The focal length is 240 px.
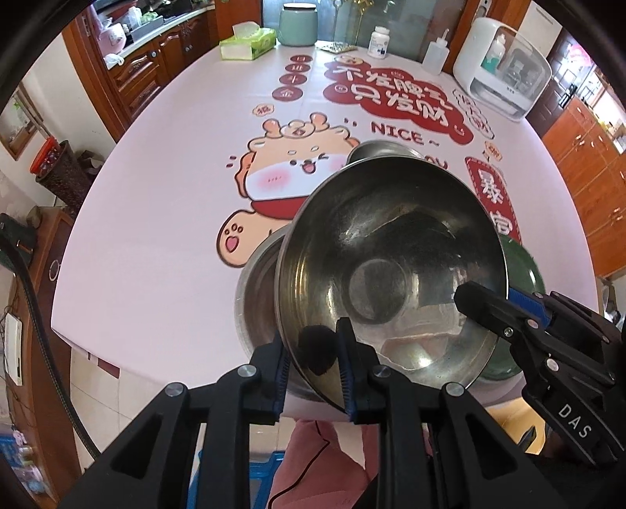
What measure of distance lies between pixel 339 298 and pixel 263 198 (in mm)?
178

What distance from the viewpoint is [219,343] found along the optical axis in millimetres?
213

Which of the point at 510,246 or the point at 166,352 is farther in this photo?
the point at 510,246

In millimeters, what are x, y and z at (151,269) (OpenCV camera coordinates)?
(-182, 4, 230)

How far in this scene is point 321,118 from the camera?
0.330 meters

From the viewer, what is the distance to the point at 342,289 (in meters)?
0.140

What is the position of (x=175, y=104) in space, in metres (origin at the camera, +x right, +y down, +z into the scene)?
(-0.269, -0.318, 0.338)

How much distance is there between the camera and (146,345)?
202 mm

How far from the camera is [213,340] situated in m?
0.213

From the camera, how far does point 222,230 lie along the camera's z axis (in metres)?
0.252

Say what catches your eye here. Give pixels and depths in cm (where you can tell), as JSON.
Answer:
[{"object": "tissue box", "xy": [247, 44]}, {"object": "pill bottle", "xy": [378, 42]}, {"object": "teal canister", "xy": [298, 18]}, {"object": "squeeze bottle", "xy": [434, 57]}, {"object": "round table", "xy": [156, 234], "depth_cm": 24.4}, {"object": "white appliance", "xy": [504, 74]}]

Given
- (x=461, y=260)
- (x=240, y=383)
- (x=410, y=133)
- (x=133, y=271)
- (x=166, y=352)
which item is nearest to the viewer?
(x=240, y=383)

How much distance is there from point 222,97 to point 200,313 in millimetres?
385

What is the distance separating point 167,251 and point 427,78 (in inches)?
28.46

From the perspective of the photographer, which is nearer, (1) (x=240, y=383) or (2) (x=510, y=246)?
(1) (x=240, y=383)

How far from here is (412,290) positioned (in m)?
0.146

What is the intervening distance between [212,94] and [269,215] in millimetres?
319

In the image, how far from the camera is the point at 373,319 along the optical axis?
0.145m
